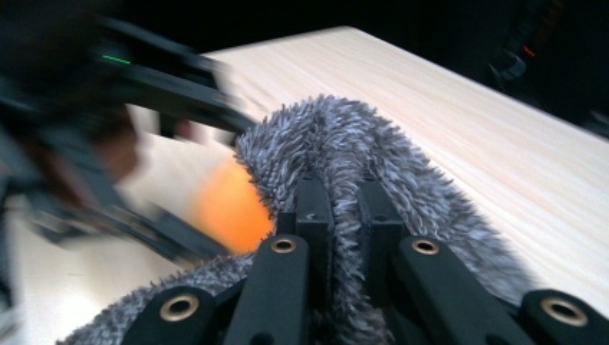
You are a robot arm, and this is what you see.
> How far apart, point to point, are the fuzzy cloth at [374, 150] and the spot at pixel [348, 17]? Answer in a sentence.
In the real scene, the fuzzy cloth at [374, 150] and the spot at pixel [348, 17] are separated by 0.815m, point to point.
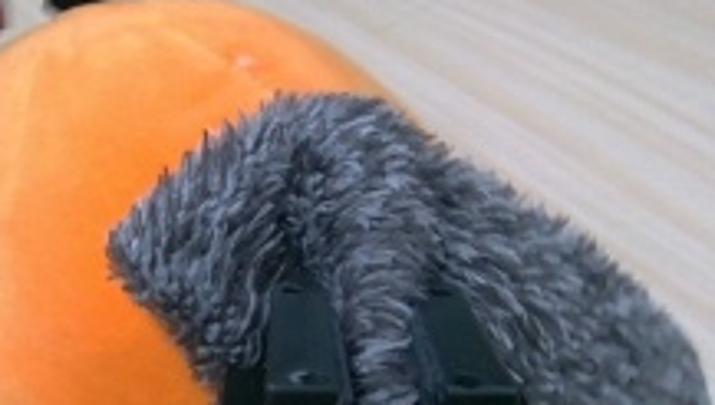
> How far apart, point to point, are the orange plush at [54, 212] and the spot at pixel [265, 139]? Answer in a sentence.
In the real scene, the orange plush at [54, 212] and the spot at pixel [265, 139] are separated by 0.045m, point to point.
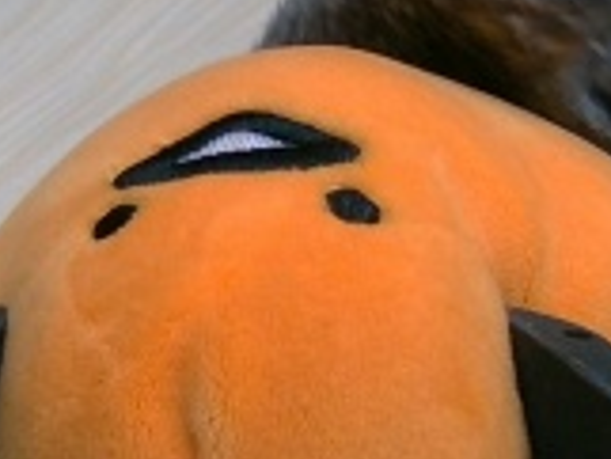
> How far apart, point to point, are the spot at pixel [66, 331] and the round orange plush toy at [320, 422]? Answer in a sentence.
In the real scene, the spot at pixel [66, 331] and the round orange plush toy at [320, 422] are separated by 0.028m, point to point.
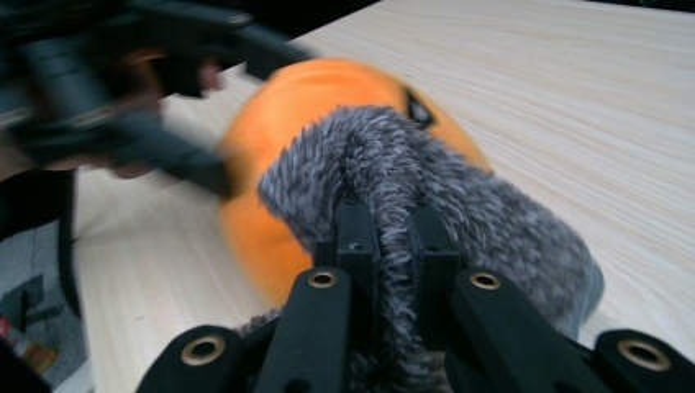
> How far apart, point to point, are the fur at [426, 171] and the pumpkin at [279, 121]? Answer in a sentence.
In the real scene, the fur at [426, 171] and the pumpkin at [279, 121] are separated by 0.056m, point to point.
